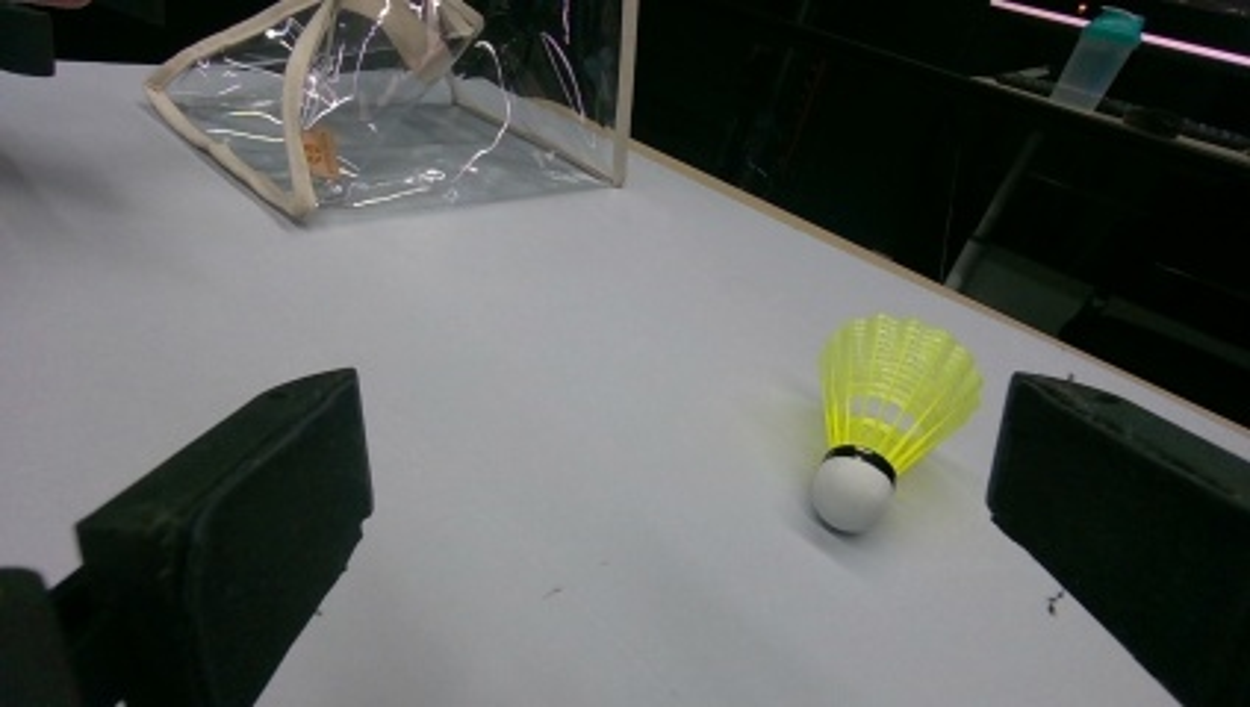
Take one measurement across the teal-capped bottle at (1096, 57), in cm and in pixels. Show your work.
Physical span ~ 7.6 cm
Endpoints: (1076, 44), (1118, 72)
Apparent span = sqrt((1118 - 1076)**2 + (72 - 44)**2) = 50 px
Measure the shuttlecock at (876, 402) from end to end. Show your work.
Physical span ~ 7.7 cm
Endpoints: (810, 479), (939, 330)
Apparent span = sqrt((939 - 810)**2 + (479 - 330)**2) = 197 px
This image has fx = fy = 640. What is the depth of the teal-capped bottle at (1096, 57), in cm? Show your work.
Distance from the camera = focal length * physical span / apparent span = 640 * 7.6 / 50 = 97.3 cm
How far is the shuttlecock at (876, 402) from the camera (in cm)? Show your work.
Distance from the camera = focal length * physical span / apparent span = 640 * 7.7 / 197 = 25.0 cm
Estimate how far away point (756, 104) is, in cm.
188.2
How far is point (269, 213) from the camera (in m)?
0.333
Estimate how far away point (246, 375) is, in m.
0.228
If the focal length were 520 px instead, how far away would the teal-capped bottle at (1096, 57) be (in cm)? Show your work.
Distance from the camera = focal length * physical span / apparent span = 520 * 7.6 / 50 = 79.0 cm
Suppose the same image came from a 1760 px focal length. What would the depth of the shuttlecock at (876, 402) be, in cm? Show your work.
Distance from the camera = focal length * physical span / apparent span = 1760 * 7.7 / 197 = 68.8 cm
